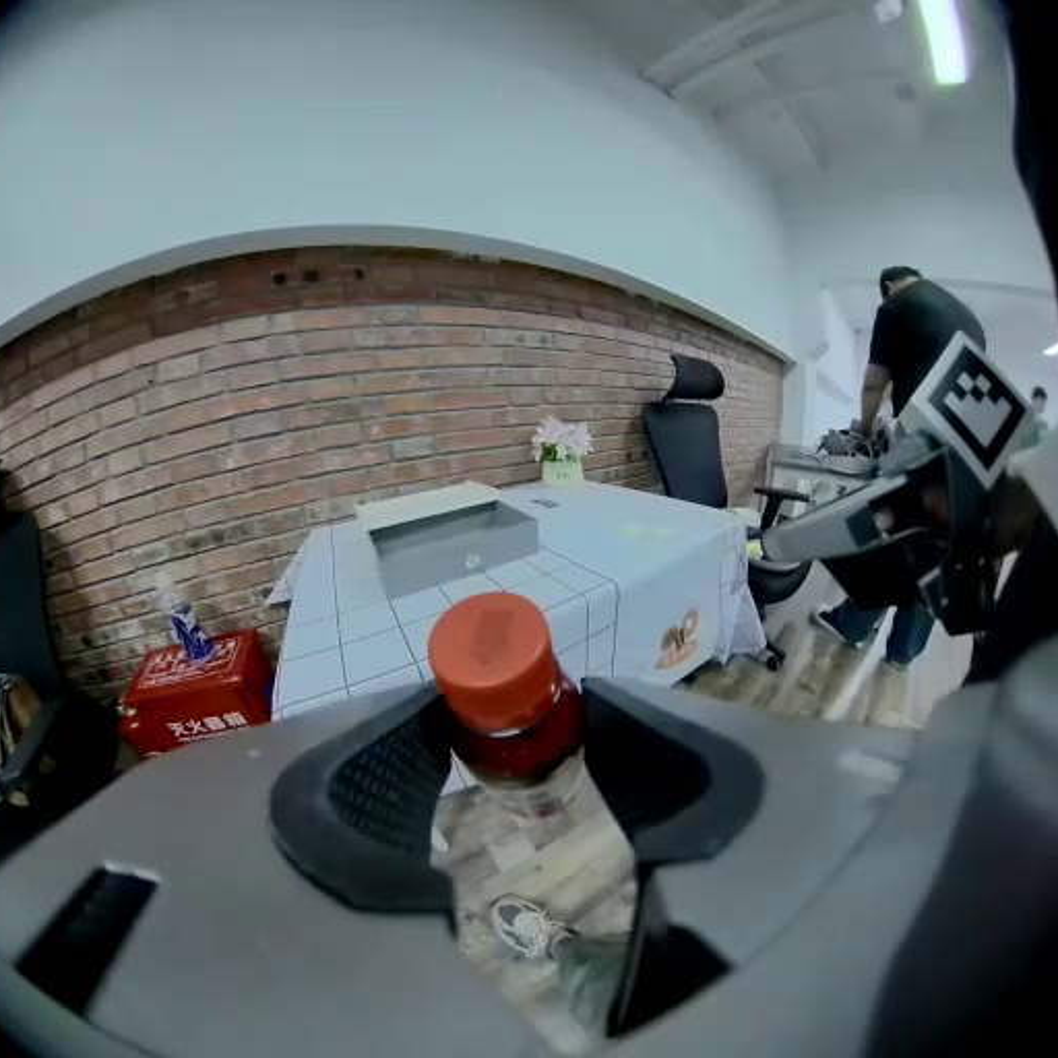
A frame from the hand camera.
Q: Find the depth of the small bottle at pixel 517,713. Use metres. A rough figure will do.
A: 0.06 metres
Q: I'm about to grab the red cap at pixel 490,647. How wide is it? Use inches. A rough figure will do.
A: 1 inch
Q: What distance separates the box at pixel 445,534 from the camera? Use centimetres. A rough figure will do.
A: 54 centimetres
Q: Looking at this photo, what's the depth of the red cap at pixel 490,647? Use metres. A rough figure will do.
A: 0.07 metres
